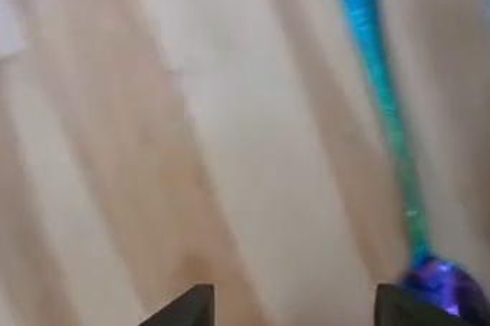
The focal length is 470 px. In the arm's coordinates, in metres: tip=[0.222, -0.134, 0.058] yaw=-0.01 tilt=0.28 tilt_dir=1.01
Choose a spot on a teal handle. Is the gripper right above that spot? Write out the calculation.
Teal handle: at (362, 3)
Where the gripper would land: (255, 249)
Offset right in the picture ≈ 0.040 m
Offset up in the picture ≈ 0.094 m
Picture right, in the arm's axes = (cos(yaw), sin(yaw)) = (cos(-0.01), sin(-0.01)) = (1.000, -0.010)
Picture up, in the arm's axes = (-sin(yaw), cos(yaw)) = (0.010, 1.000)
Move = offset right * picture right + offset up * picture up = 0.040 * (1.000, -0.010) + 0.094 * (0.010, 1.000) = (0.041, 0.094) m
New position = tip + move = (0.222, -0.134) + (0.041, 0.094) = (0.263, -0.040) m
Length of the move = sqrt(0.041^2 + 0.094^2) = 0.103 m
Lined up (within 0.02 m)? 0.103 >= 0.02, so no
